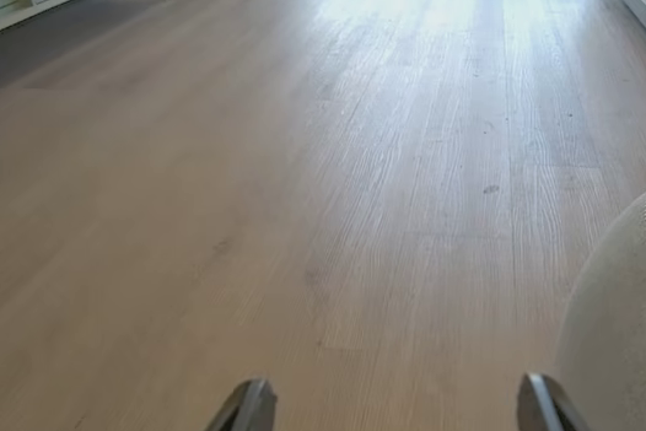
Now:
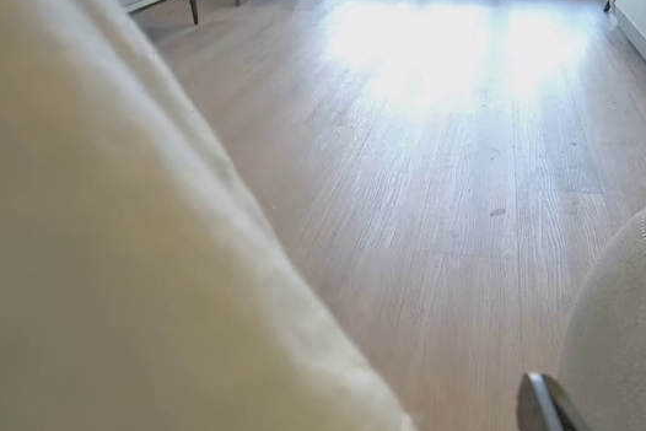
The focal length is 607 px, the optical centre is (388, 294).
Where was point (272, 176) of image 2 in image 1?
[255, 156]
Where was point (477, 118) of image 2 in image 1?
[469, 90]
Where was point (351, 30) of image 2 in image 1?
out of view
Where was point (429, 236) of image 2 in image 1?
[419, 216]
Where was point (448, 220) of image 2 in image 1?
[440, 199]
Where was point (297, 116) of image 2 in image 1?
[282, 91]
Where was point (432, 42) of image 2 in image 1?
[422, 10]
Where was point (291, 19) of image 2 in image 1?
out of view
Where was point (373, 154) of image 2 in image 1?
[361, 130]
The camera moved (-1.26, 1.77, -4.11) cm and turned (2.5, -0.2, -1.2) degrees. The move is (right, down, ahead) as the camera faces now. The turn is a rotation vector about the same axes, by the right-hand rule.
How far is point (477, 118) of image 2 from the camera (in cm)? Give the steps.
Match in image 1: (469, 90)
Lens distortion: small
Without the rotation = (469, 90) rotated by (-2.5, 0.2, 1.2) degrees = (474, 121)
Disparity in x = 474 - 477 = -3 px, too small to triangulate
Estimated depth ~ 154.8 cm
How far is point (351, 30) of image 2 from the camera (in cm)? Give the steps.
Match in image 1: out of view, so can't triangulate
Estimated depth ~ 231.1 cm
